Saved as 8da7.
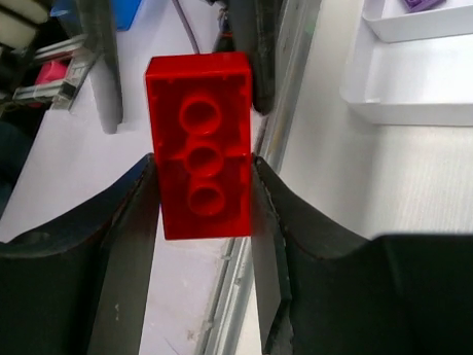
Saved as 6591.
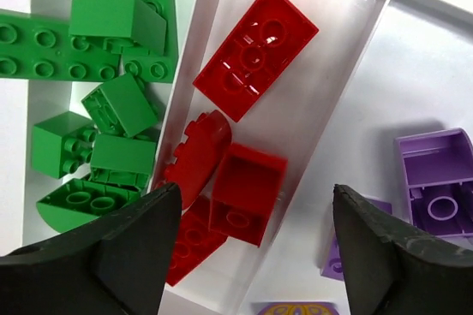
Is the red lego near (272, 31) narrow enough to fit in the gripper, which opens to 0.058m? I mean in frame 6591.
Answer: Yes
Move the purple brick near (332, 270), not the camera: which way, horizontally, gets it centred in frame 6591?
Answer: Left
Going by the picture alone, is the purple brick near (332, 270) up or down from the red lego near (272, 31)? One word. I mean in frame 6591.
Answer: Down
